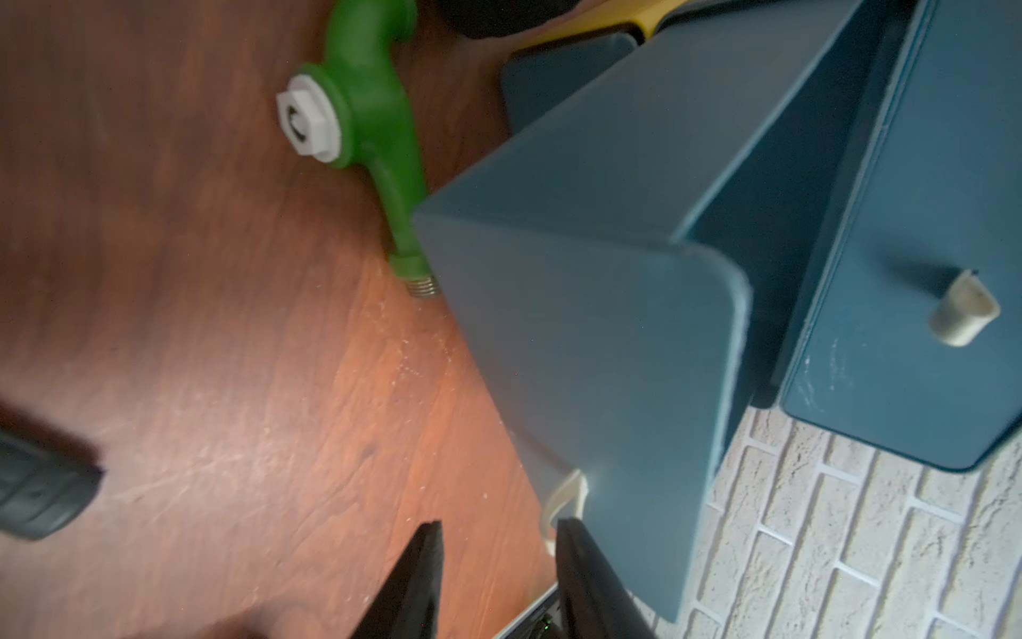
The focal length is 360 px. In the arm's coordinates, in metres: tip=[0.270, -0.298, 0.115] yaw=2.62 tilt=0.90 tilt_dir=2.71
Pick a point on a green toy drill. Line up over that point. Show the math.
Green toy drill: pixel (377, 127)
Where the gripper would land: (319, 395)
Gap right in the image ≈ 0.028 m
Gap up in the image ≈ 0.096 m
Image right, in the arm's axes = (cos(yaw), sin(yaw)) = (cos(2.62), sin(2.62)) = (-0.867, 0.498)
Image up, in the arm's axes = (-sin(yaw), cos(yaw)) = (-0.498, -0.867)
Move = gap right × image right + gap up × image up = 0.028 × (-0.867, 0.498) + 0.096 × (-0.498, -0.867) = (-0.072, -0.069) m
Goal = tip + move = (0.270, -0.298) + (-0.072, -0.069) = (0.198, -0.367) m
Distance to move = √((-0.072)² + (-0.069)²) = 0.100 m
Already lined up (within 0.02 m)? 0.100 ≥ 0.02, so no
